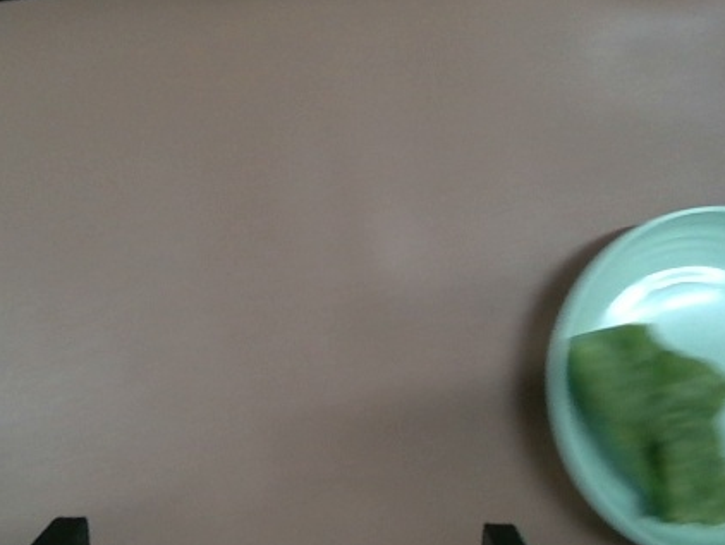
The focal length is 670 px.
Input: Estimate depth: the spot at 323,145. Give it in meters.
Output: about 0.383 m
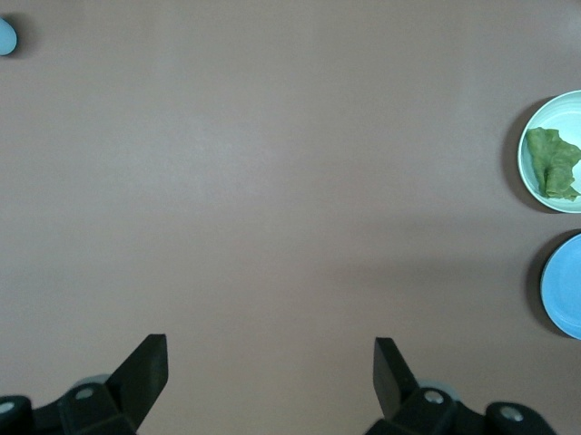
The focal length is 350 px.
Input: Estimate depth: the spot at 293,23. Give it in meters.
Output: about 0.583 m
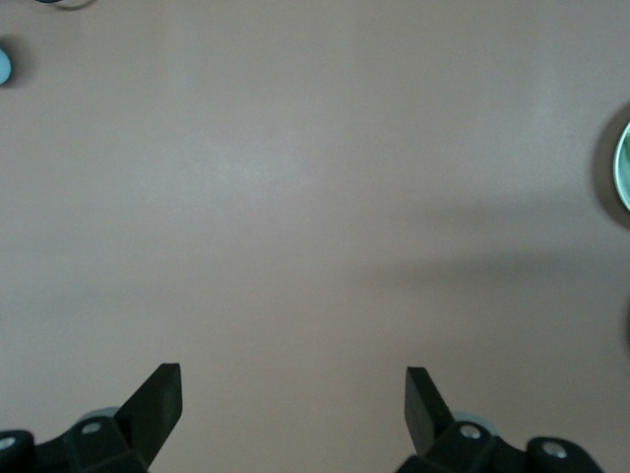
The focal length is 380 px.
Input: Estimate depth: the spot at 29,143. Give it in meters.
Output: about 0.568 m
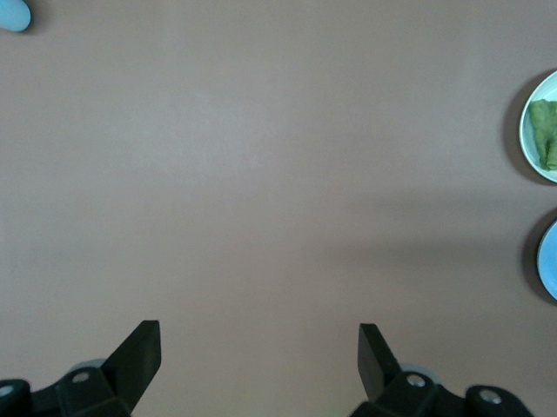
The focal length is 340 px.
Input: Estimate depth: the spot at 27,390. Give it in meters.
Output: about 0.104 m
